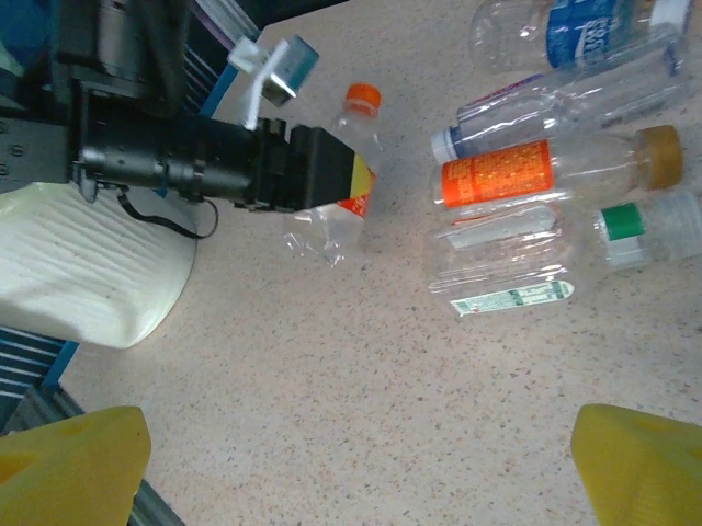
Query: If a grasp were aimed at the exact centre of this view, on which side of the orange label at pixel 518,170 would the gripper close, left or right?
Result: left
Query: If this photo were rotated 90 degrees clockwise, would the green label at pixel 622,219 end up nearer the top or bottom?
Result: bottom
